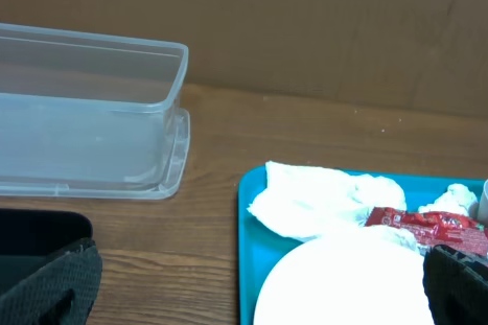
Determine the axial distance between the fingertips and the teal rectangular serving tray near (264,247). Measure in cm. The gripper's remaining advance to be level with the teal rectangular serving tray near (264,247) is 16.0 centimeters.
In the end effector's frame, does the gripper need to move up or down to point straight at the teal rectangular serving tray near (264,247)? In the gripper's frame, pointing straight at the teal rectangular serving tray near (264,247) requires the gripper to move down.
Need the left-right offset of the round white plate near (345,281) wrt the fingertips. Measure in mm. Lining my fingers up with the round white plate near (345,281) takes a sideways move of 67 millimeters right.
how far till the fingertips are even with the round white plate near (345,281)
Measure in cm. The forward offset of the round white plate near (345,281) from the gripper's fingertips along the tool axis is 12.7 centimeters.
